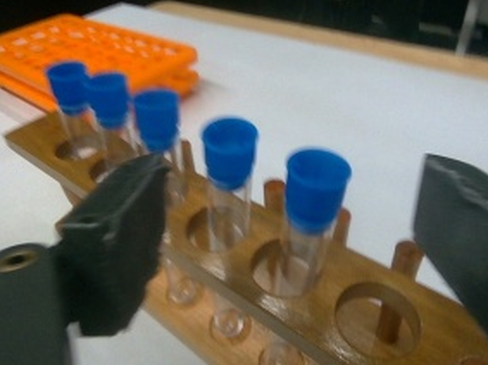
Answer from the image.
Operator: Suppose the image is mirrored so that its top and bottom trade places. Is the wooden rack at (325, 321) then on the left or right side?
Robot: right
Operator: If the image were rotated a full 360 degrees, which side would the wooden rack at (325, 321) be on, left or right?
Robot: right
Operator: Which of the image's two halves, right or left, should you print if you want the part of the orange rack at (64, 38) out of the print?
Robot: right
